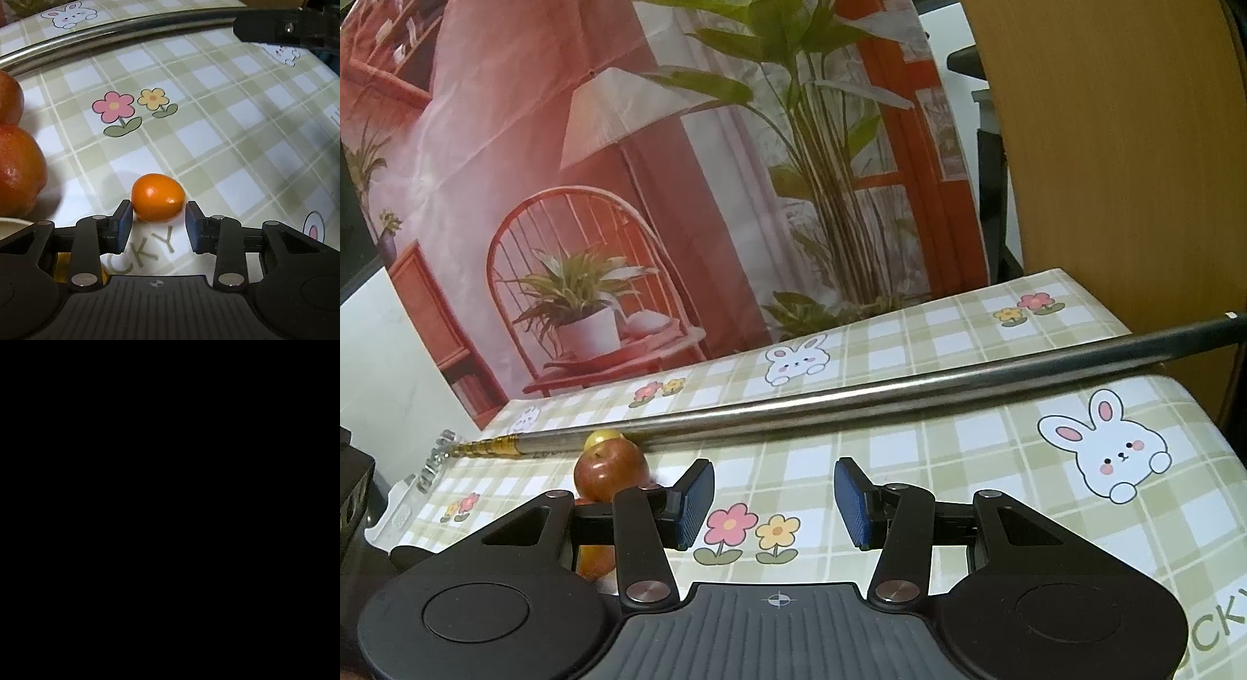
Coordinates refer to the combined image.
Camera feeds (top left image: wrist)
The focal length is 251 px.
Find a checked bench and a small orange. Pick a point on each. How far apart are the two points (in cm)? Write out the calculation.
Checked bench: pixel (229, 128), depth ≈ 24.2 cm
Small orange: pixel (158, 197), depth ≈ 15.2 cm
Gap across the image ≈ 8.7 cm
Depth gap = 24.2 − 15.2 = 9.0 cm
Straight-line distance = √(gap across the image² + depth gap²) = √(8.7² + 9.0²) = 12.5 cm
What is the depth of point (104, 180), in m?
0.201
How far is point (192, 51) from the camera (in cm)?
30.3
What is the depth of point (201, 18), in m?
0.322
